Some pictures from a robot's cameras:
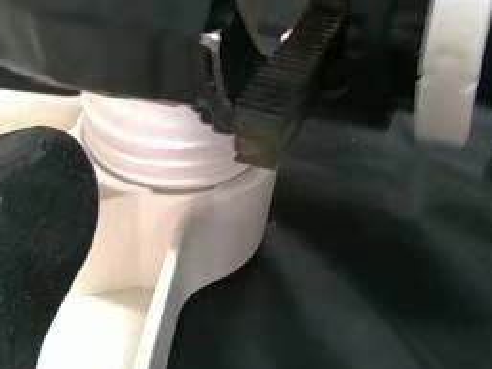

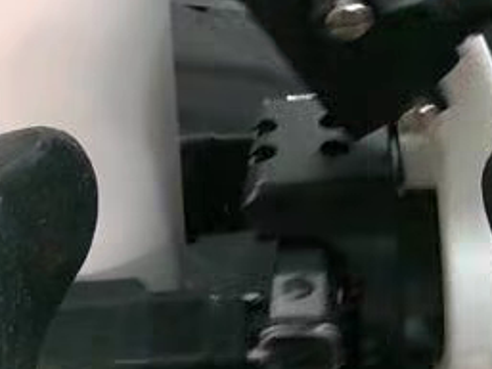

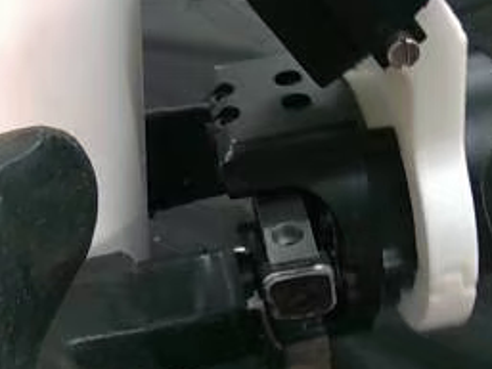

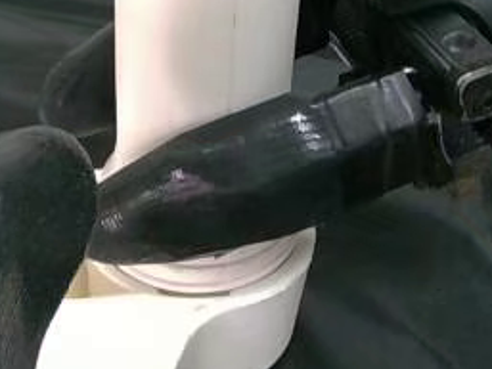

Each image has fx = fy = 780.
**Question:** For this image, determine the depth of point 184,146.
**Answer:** 0.141 meters

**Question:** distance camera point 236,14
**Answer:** 0.146 meters

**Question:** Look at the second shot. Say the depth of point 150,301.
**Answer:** 0.151 meters

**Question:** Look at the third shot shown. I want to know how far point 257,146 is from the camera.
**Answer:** 0.148 meters

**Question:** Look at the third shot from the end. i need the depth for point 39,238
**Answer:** 0.081 meters

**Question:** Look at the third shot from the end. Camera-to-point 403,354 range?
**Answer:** 0.149 meters

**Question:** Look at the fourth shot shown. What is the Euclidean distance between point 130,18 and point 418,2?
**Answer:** 0.056 meters

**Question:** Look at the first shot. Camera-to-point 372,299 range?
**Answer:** 0.202 meters

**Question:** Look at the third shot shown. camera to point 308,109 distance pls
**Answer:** 0.156 meters

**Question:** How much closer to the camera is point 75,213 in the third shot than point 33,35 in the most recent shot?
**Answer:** 0.235 meters

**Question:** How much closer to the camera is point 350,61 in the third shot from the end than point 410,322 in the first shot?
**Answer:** 0.065 meters

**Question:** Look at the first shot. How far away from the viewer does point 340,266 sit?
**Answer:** 0.210 meters

